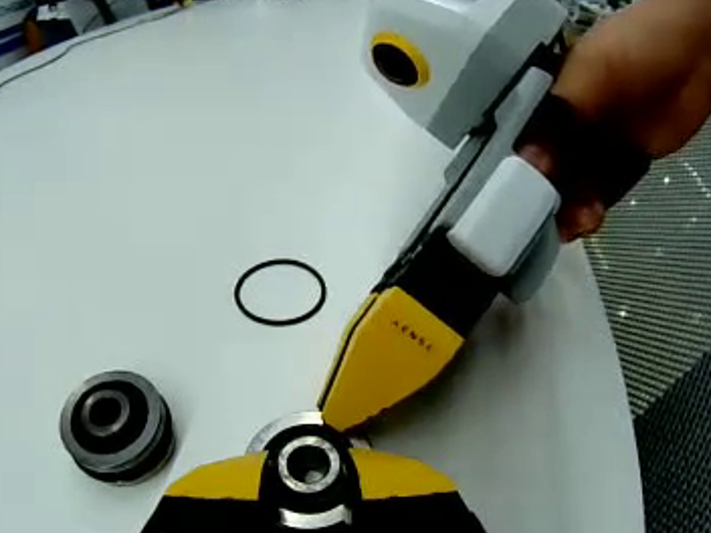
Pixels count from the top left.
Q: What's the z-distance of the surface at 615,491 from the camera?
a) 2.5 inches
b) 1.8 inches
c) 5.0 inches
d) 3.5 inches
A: c) 5.0 inches
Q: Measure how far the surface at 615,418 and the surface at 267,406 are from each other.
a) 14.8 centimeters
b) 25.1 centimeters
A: a) 14.8 centimeters
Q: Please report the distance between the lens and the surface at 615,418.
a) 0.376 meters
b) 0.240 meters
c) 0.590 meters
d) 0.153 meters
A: d) 0.153 meters
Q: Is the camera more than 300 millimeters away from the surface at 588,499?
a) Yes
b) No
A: b) No
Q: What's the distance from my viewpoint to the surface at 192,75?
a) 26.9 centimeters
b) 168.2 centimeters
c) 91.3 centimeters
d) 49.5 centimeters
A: d) 49.5 centimeters
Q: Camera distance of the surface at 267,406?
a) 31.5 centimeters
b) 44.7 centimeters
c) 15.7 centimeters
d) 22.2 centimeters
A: c) 15.7 centimeters
